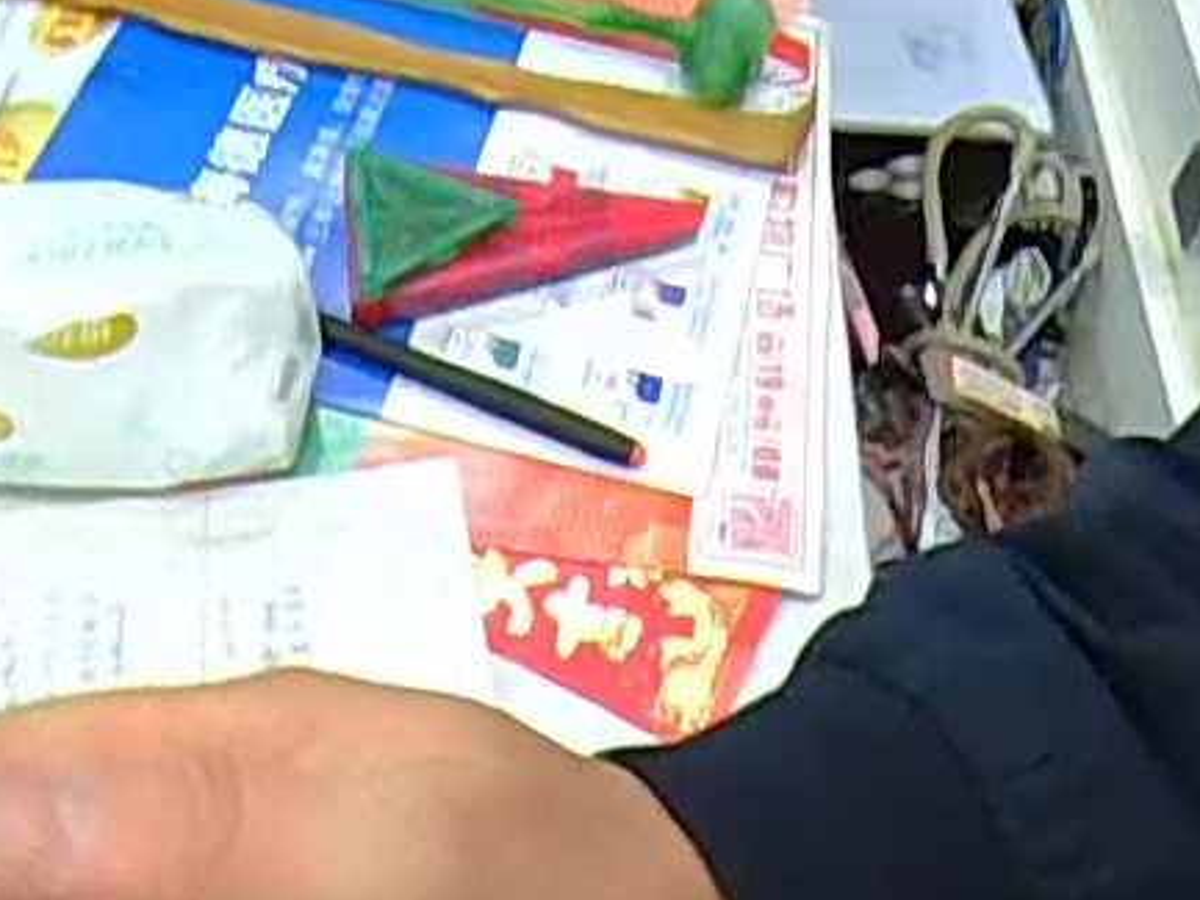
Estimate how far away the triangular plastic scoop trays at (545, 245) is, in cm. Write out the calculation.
Opposite edges: (344, 228), (701, 228)
True size ≈ 13.3 cm
Apparent size = 701 − 344 = 357 px
Focal length ≈ 1610 px
Distance = focal length × true size / apparent size = 1610 × 13.3 / 357 = 60.0 cm
